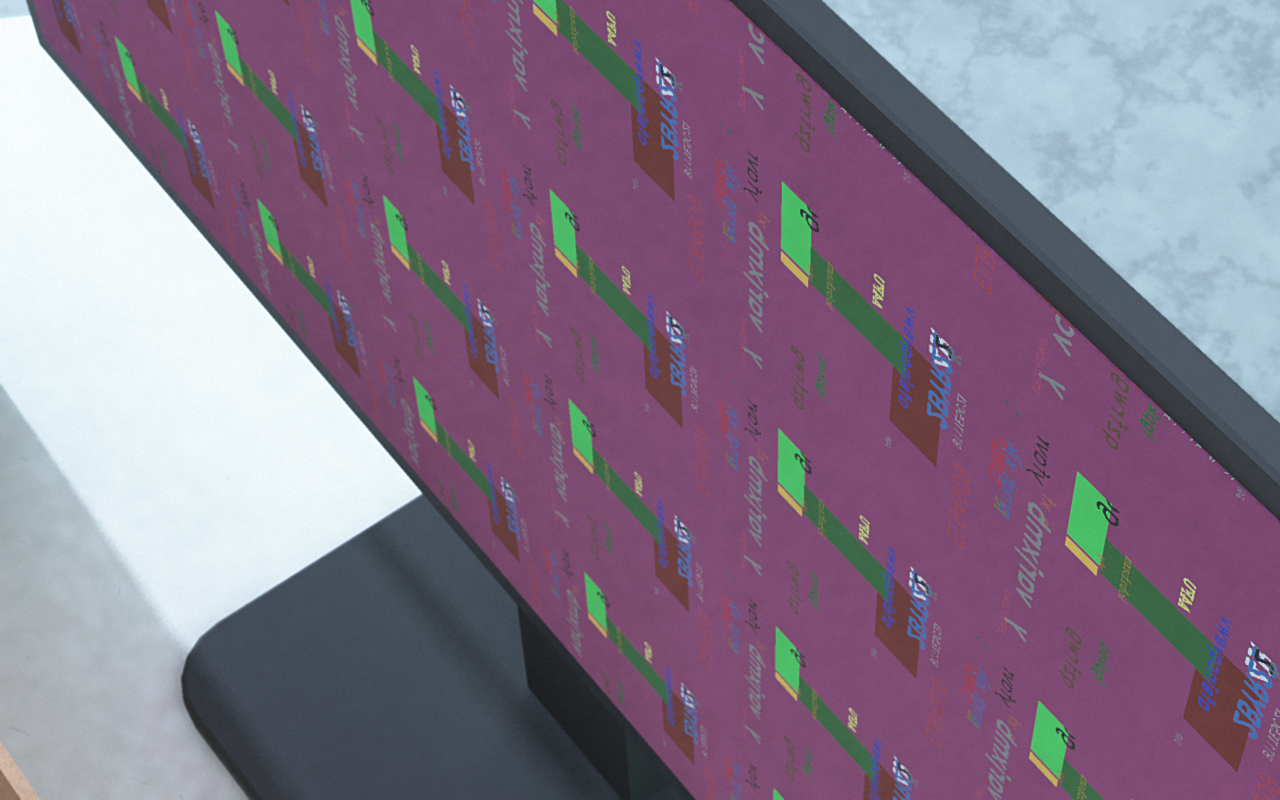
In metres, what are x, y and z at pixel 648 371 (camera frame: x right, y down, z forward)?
(0.002, -0.006, 0.643)

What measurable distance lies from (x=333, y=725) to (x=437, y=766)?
0.121 feet

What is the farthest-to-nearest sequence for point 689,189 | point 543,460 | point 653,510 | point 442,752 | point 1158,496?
point 442,752 → point 543,460 → point 653,510 → point 689,189 → point 1158,496

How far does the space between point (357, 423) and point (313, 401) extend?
0.02m

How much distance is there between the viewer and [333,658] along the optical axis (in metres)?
0.93

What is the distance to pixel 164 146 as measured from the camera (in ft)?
2.96

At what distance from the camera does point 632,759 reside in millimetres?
871

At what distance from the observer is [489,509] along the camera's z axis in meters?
0.81

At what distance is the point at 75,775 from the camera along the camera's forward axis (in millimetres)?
920

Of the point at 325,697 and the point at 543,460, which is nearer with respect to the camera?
the point at 543,460

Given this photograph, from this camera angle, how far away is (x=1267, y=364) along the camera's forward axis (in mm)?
1743

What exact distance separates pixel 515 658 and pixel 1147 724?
1.401ft

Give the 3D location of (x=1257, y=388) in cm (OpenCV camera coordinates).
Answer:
(36.9, -0.7, 173.3)

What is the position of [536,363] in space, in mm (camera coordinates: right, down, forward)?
(-25, -9, 706)

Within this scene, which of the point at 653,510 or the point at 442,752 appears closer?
the point at 653,510

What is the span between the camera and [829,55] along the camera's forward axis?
1.607 ft

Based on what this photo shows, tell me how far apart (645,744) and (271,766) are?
15.6 cm

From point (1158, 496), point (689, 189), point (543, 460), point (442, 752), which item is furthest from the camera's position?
point (442, 752)

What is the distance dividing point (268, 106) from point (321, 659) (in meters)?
0.22

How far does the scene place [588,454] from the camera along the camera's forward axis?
27.96 inches

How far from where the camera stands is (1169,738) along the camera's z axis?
518 mm

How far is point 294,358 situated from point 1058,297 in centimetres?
57.6

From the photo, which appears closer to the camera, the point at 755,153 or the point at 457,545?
the point at 755,153
